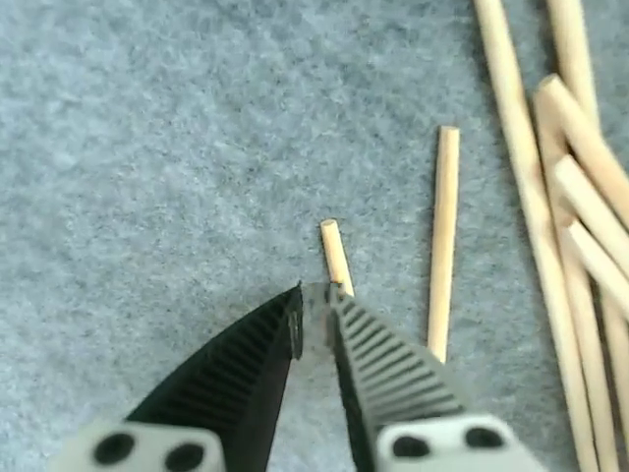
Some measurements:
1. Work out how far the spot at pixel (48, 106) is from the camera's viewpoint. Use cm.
11 centimeters.
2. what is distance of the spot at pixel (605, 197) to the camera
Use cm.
10 centimeters.
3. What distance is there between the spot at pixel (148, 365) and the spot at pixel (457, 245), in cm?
11 centimeters.
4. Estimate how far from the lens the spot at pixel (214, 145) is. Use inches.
4 inches.
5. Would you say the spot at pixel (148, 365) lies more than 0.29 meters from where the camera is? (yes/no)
No.
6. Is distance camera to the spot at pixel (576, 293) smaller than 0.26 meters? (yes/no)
Yes.
